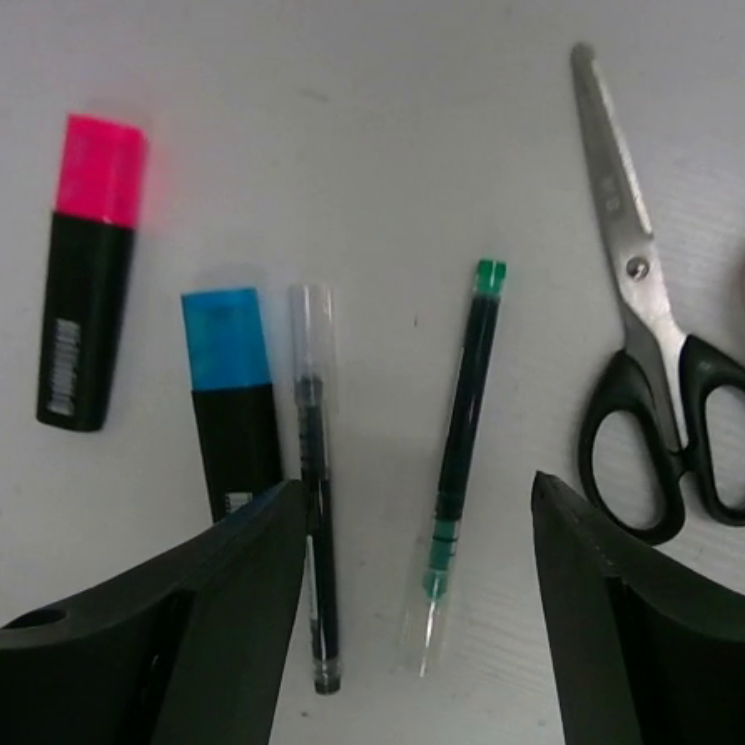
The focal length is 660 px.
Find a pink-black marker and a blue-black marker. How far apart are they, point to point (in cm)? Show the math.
Pink-black marker: at (99, 191), depth ≈ 21.3 cm
Blue-black marker: at (222, 318), depth ≈ 21.2 cm
Offset across the image ≈ 5.9 cm
Depth offset = 21.3 - 21.2 = 0.1 cm
Distance = sqrt(offset across the image^2 + depth offset^2) = sqrt(5.9^2 + 0.1^2) = 5.9 cm
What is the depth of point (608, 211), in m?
0.206
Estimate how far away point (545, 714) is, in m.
0.228
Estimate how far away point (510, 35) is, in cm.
20.5
